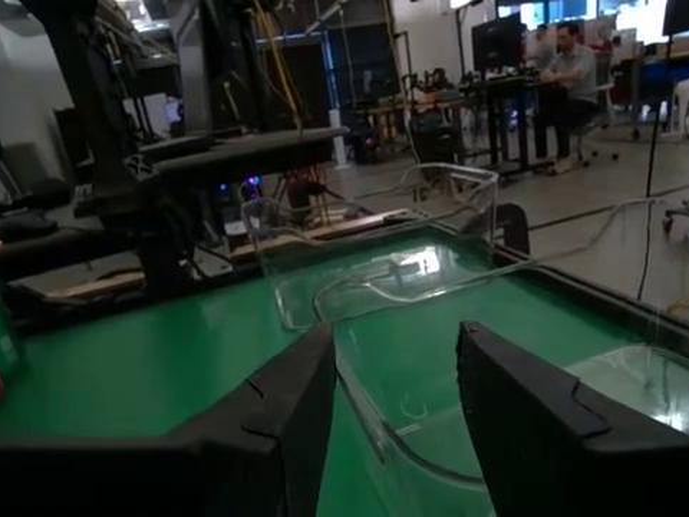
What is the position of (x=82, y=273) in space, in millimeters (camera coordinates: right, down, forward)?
(-460, 27, 812)

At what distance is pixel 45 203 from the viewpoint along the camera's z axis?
3.759ft

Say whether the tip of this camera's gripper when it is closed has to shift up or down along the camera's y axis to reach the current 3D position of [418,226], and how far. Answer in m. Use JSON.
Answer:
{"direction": "up", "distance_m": 0.065}

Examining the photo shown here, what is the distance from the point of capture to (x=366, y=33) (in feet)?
14.797

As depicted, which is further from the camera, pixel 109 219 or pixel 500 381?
pixel 109 219

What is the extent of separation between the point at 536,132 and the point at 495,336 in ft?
13.725

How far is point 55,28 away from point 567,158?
4.055 m

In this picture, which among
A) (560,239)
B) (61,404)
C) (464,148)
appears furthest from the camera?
(464,148)

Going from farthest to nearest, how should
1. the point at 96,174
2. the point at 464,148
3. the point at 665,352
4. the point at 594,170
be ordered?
1. the point at 464,148
2. the point at 594,170
3. the point at 96,174
4. the point at 665,352

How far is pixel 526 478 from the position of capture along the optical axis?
71mm

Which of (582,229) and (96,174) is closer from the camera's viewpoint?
(96,174)

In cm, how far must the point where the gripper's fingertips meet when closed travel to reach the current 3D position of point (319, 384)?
3.3

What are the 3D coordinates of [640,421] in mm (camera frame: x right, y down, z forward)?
(39, 22, 61)

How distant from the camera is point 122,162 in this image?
1.711ft

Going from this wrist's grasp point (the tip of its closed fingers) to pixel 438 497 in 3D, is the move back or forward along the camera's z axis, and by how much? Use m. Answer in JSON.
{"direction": "forward", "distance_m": 0.125}

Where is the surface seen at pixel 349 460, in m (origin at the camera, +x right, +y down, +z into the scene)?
(0.003, 0.122, 0.279)

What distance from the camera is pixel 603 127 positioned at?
3.948 m

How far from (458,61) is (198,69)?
411.4 cm

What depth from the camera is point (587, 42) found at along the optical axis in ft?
12.143

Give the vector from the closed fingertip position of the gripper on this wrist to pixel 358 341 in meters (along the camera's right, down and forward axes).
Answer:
(0.001, 0.055, 0.306)

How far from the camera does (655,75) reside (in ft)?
11.668

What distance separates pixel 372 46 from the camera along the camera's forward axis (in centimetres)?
454.2

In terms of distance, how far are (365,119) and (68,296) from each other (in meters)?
4.261

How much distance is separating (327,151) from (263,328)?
0.611m

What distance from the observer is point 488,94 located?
3696 millimetres

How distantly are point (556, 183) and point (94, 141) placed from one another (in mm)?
3569

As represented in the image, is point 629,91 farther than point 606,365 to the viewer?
Yes
